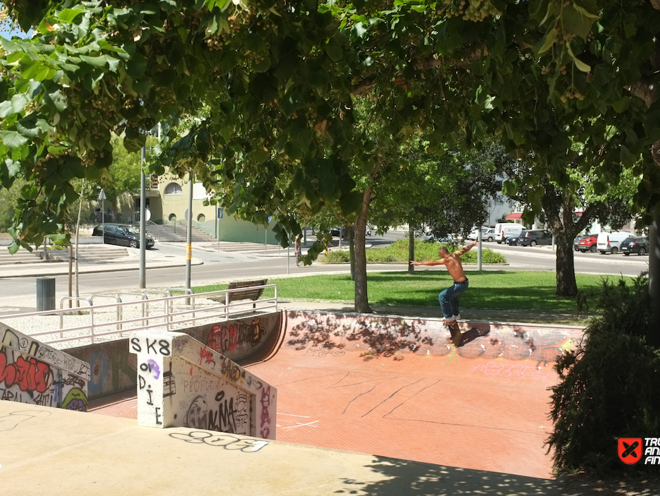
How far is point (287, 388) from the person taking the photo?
12734 millimetres

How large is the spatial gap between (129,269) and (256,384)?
28.0m

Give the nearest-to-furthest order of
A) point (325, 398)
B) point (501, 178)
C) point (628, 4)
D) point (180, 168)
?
point (628, 4) → point (180, 168) → point (325, 398) → point (501, 178)

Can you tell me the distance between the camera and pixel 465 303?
69.5 feet

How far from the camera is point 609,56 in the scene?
462 cm

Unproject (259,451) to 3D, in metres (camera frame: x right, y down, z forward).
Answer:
(-0.63, 1.82, 6.27)

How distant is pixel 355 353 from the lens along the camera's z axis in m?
15.3

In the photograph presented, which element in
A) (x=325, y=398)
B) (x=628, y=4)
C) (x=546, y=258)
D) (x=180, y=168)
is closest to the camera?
(x=628, y=4)

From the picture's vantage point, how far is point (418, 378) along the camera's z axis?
1346 centimetres

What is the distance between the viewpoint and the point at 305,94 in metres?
4.12

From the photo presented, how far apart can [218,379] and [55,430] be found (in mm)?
1864

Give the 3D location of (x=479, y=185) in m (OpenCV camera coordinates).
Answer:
(5.37, -2.26, 25.75)

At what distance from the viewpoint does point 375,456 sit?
649 cm

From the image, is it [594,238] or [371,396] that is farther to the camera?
[594,238]

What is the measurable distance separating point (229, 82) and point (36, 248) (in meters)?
2.30

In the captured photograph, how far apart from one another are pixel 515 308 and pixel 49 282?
12.3 metres

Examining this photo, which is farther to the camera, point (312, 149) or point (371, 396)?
point (371, 396)

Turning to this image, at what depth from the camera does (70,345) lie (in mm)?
11974

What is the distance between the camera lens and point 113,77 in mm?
3784

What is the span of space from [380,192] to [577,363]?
11.8 metres

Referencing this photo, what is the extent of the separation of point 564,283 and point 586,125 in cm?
1695

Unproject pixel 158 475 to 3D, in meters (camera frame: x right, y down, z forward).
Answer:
(-1.35, 1.79, 5.47)

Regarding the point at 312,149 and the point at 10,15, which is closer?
the point at 312,149
